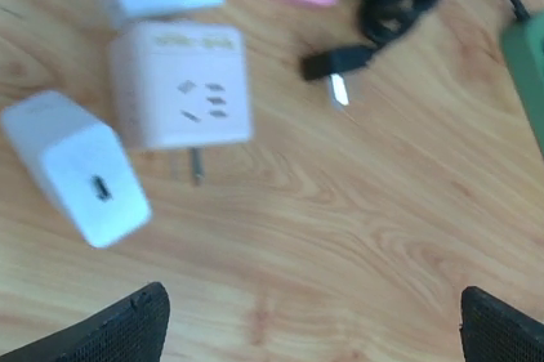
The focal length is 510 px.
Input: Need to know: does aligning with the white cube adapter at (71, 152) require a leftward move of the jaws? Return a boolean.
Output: True
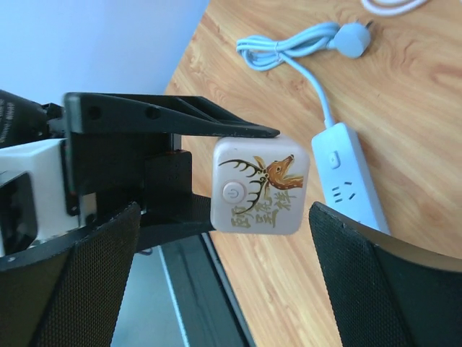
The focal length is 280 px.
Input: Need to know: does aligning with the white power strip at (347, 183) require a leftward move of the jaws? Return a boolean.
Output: False
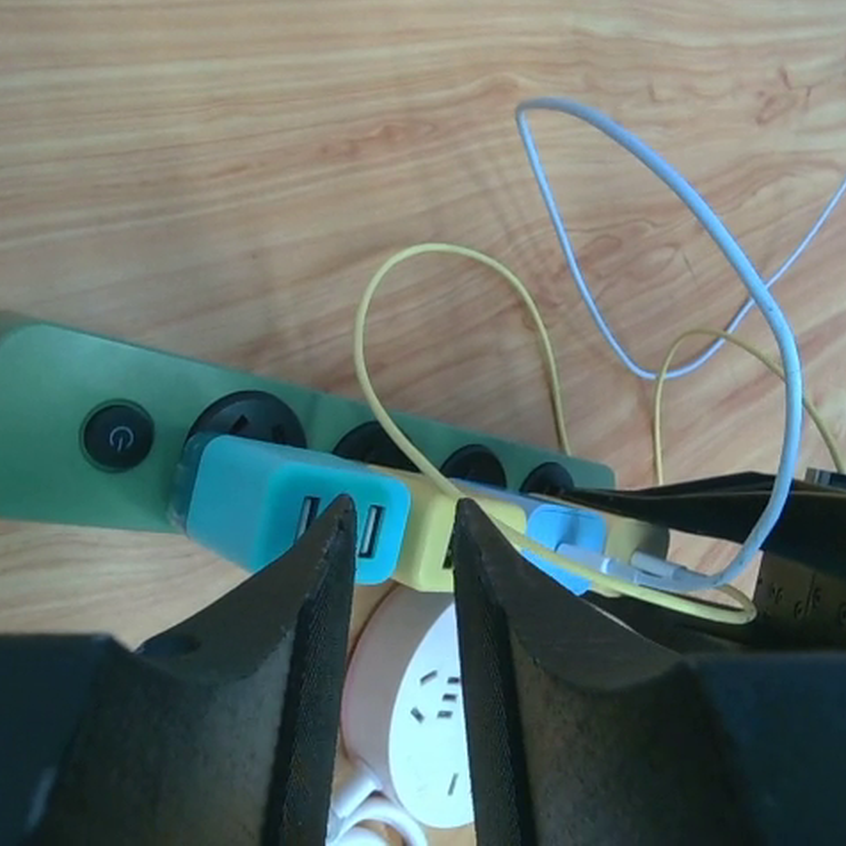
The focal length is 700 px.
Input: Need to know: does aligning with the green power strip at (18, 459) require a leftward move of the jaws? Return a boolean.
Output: True
